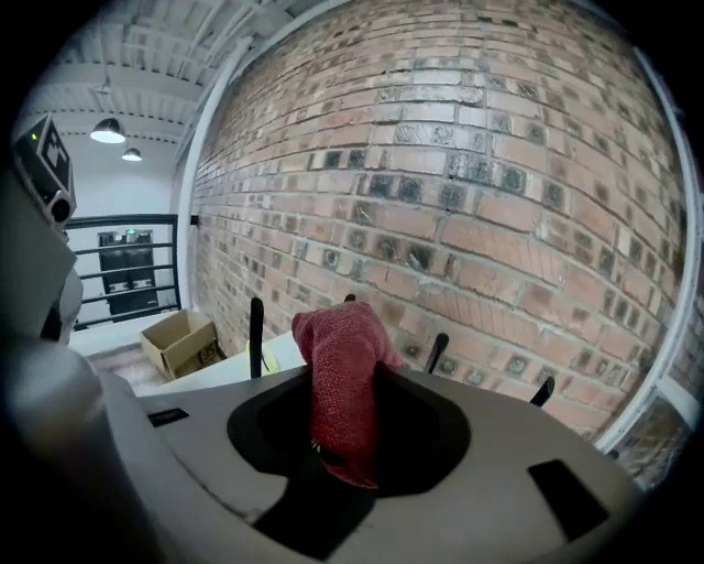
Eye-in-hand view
Depth-wise, the cloth seen at (336, 332) or the spot at pixel (370, 240): which comes first?

cloth seen at (336, 332)

what depth is the spot at pixel (399, 199) at
Report lengths in cm. Round it. Digits only.

31

Is the spot at pixel (330, 358) less than 5 centimeters away from where the picture was taken? (yes/no)

No.

